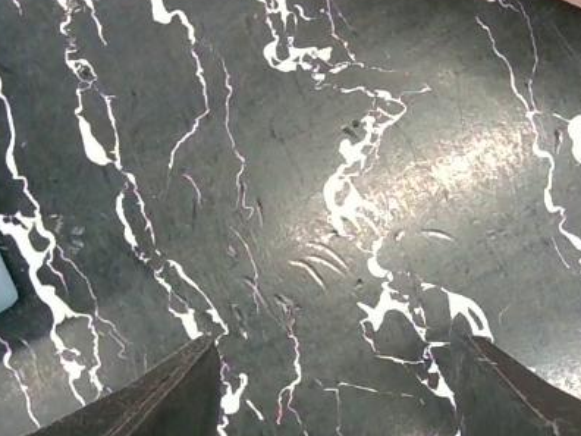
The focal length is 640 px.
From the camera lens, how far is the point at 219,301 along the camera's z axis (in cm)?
29.8

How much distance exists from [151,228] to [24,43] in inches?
4.47

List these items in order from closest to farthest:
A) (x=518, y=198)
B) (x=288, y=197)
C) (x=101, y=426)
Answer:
1. (x=101, y=426)
2. (x=518, y=198)
3. (x=288, y=197)

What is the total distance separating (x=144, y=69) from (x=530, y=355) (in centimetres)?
22.1

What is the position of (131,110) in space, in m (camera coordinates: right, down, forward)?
(-0.075, -0.050, 0.315)

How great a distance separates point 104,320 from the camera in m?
0.312

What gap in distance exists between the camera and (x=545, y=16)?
26.9cm

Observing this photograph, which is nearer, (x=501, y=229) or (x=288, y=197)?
(x=501, y=229)

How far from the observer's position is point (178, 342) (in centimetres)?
30.2

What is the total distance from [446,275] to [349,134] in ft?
0.250

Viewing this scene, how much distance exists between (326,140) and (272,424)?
132mm

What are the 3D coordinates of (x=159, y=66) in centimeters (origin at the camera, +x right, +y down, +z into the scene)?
(-6.1, -7.1, 31.2)

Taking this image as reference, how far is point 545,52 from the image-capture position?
0.269 meters

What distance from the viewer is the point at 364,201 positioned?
0.932ft

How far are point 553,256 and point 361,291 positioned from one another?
0.084m

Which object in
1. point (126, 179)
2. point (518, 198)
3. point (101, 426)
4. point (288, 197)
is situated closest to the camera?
point (101, 426)

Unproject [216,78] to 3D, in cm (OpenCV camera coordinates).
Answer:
(-3.4, -6.4, 30.5)

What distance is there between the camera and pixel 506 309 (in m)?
0.266

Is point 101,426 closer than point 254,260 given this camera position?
Yes

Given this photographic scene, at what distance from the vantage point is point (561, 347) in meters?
0.259

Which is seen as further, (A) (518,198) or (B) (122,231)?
(B) (122,231)

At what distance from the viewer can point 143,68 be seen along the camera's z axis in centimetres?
31.4
